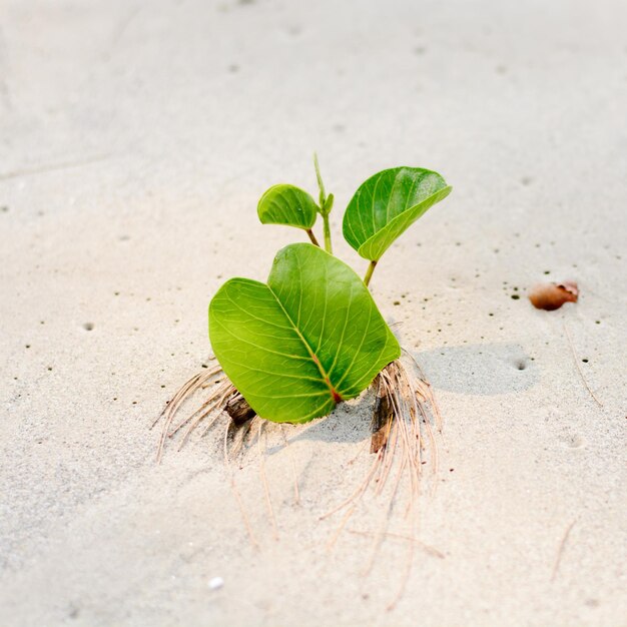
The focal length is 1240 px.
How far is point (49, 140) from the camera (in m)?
0.685
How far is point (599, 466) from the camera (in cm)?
46.9
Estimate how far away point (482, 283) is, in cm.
56.6
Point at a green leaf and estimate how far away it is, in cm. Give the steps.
Location: (299, 336)
Edge pixels: (211, 338), (392, 334)
Size in pixels = √((392 - 211)² + (338 - 334)²) = 181 px
Actual size ≈ 6.8 cm
Depth = focal length · actual size / size in pixels = 1240 · 6.8 / 181 = 46.6 cm
